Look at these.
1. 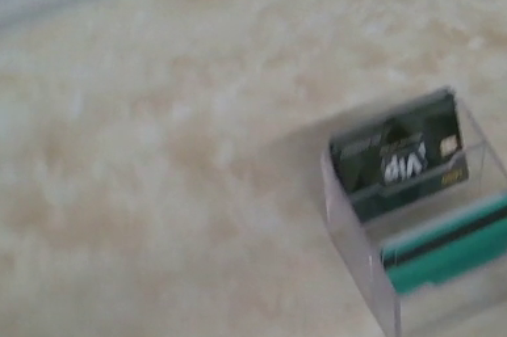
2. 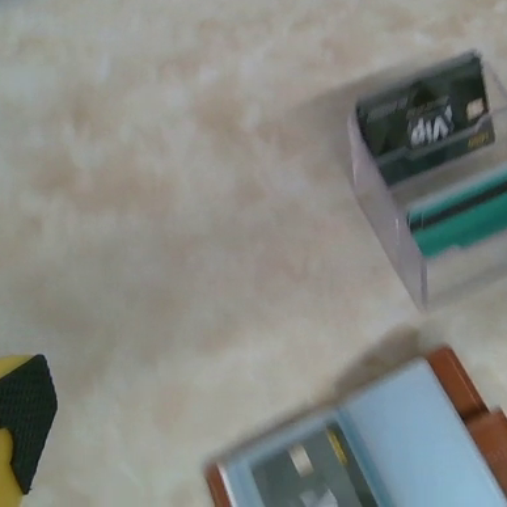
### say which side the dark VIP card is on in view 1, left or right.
right

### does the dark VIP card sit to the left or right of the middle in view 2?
right

